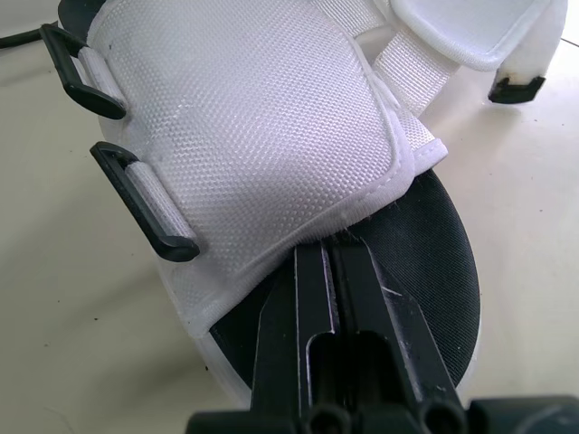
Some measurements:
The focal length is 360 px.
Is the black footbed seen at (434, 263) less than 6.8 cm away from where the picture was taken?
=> Nope.
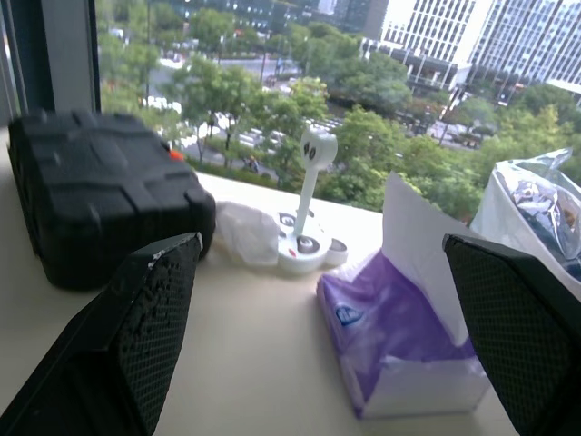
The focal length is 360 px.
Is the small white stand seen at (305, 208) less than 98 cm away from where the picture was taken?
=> Yep.
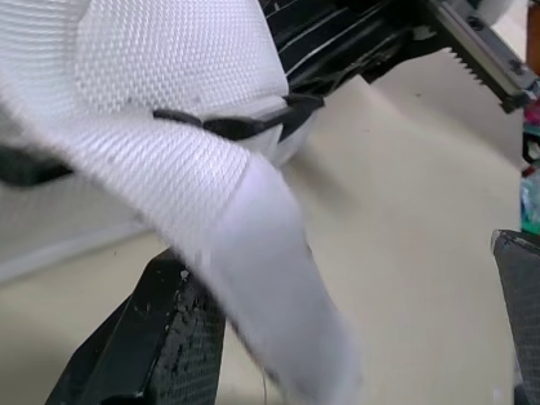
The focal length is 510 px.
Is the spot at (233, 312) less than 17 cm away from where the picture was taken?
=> Yep.
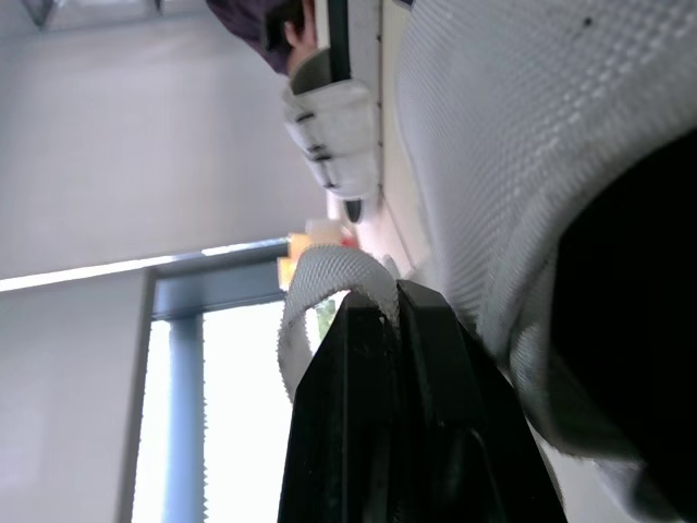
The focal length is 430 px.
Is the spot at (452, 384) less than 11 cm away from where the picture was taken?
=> Yep.
